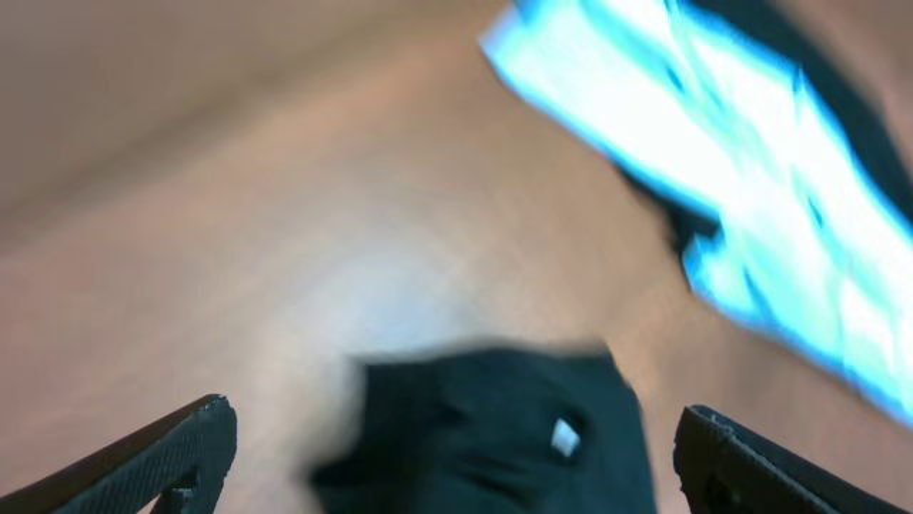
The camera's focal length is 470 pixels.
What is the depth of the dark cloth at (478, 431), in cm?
38.9
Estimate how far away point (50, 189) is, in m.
0.376
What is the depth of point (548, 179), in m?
0.453
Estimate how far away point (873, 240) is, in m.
0.482
